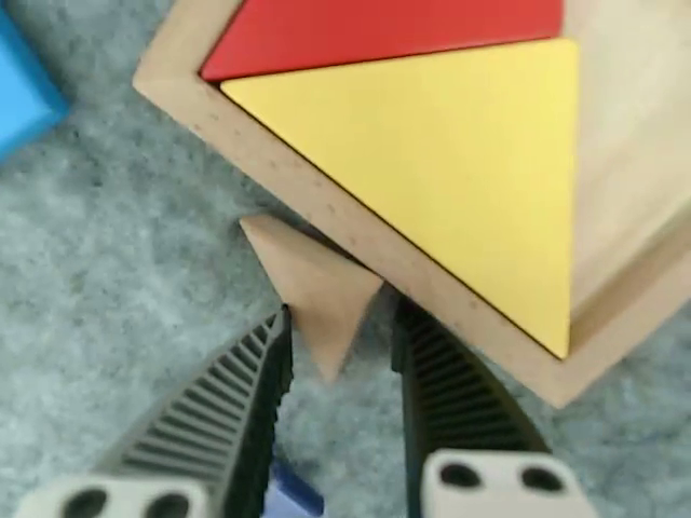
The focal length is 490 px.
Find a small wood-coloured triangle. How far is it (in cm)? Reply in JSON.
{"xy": [314, 281], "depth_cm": 11.4}
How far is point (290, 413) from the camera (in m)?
0.135
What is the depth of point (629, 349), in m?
0.117
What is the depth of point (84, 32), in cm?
10.6
